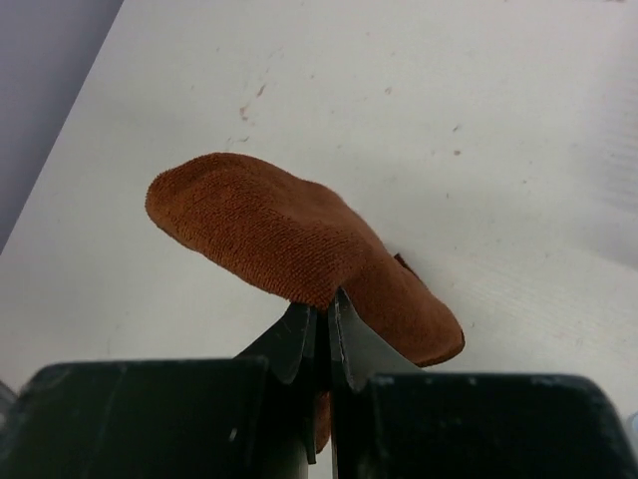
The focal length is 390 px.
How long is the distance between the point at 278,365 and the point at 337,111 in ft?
1.381

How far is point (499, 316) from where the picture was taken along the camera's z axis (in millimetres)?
365

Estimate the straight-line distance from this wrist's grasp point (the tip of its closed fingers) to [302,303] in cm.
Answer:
3.2

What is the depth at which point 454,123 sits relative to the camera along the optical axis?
0.412 m

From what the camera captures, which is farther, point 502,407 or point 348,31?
point 348,31

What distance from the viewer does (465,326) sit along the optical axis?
14.68 inches

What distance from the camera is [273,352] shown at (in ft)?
0.273

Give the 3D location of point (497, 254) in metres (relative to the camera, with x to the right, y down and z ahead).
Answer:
(0.164, 0.009, 0.376)

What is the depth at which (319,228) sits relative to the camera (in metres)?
0.140

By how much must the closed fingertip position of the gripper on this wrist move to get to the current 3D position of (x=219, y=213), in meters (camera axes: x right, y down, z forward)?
(-0.037, -0.029, -0.011)

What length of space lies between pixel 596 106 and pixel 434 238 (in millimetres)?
199

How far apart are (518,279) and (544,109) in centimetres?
17.3

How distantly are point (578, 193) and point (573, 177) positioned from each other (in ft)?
0.053

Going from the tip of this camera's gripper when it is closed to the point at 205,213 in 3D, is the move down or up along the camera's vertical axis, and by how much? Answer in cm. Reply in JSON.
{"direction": "up", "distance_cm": 2.9}

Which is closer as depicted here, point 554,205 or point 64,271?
point 554,205

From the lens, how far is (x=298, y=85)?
47.8 cm

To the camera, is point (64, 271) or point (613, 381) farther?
point (64, 271)

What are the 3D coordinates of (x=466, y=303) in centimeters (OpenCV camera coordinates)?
(13.4, 5.6, 37.7)

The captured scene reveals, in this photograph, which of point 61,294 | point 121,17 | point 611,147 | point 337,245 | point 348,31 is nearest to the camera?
point 337,245

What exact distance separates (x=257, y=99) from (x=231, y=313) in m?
0.267

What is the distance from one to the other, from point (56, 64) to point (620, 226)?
763 mm

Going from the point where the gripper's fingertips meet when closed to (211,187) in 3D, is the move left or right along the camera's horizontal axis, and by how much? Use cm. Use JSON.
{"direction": "left", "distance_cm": 4.1}

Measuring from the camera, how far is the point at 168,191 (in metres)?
0.143

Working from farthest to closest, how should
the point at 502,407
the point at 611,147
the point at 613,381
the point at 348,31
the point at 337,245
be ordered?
the point at 348,31, the point at 611,147, the point at 613,381, the point at 337,245, the point at 502,407

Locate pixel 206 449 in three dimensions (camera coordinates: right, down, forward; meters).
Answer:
(-0.009, 0.015, 0.030)

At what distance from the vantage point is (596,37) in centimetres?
38.4

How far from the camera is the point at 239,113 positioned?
0.497m
